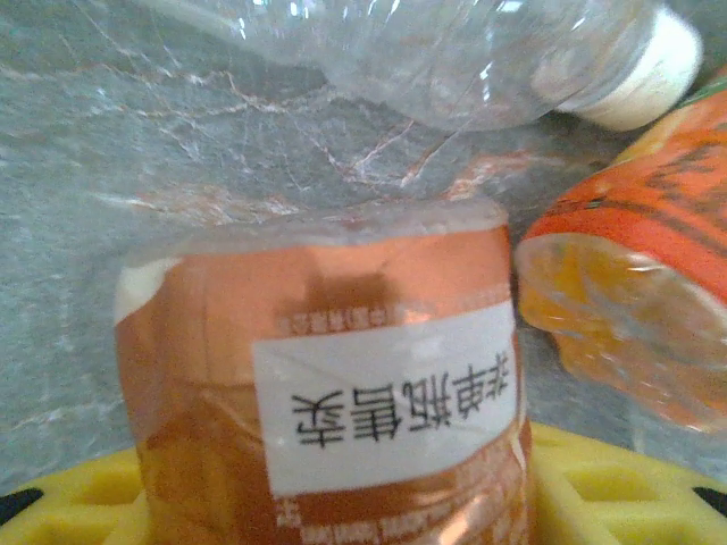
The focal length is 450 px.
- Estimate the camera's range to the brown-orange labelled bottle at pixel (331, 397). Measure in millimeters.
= 53
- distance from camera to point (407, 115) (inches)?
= 4.7
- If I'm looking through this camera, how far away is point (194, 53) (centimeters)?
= 11.7
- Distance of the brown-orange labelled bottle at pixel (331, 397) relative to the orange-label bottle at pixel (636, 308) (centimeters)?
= 7.2
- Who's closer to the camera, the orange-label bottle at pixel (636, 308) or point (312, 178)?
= orange-label bottle at pixel (636, 308)
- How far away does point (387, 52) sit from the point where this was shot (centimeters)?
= 9.1
